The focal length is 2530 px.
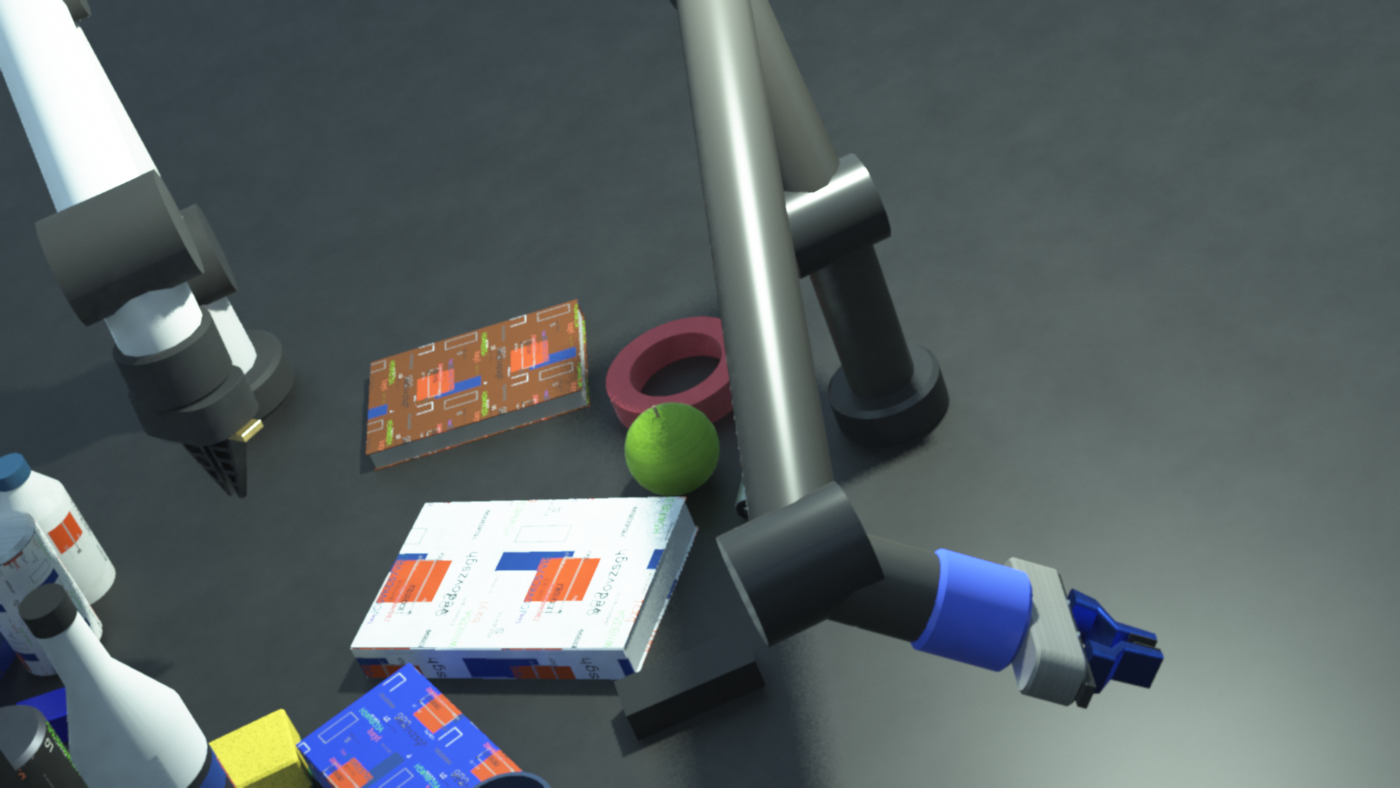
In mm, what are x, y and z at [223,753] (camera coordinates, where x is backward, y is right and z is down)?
(-1768, -333, 251)

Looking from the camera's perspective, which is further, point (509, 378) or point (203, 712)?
point (509, 378)

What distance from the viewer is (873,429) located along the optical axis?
1841 mm

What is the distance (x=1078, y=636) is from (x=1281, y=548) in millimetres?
343

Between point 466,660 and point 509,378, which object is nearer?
point 466,660

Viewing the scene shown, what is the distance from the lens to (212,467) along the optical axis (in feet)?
6.035

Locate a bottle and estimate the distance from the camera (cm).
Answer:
(118, 708), 154.3 cm

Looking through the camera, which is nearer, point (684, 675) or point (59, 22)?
point (684, 675)

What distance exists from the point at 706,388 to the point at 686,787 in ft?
1.260

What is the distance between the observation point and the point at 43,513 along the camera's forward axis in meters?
1.960

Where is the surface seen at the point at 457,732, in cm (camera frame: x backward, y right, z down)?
(-170.9, -16.4, 22.8)

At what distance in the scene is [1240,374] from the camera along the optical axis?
1.794m

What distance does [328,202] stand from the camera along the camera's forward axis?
2380mm

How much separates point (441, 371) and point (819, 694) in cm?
53.6

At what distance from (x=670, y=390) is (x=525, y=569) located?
23.1cm

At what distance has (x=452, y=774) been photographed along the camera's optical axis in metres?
1.679

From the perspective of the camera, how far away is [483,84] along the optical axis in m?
2.460

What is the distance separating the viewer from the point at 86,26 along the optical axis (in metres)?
2.850
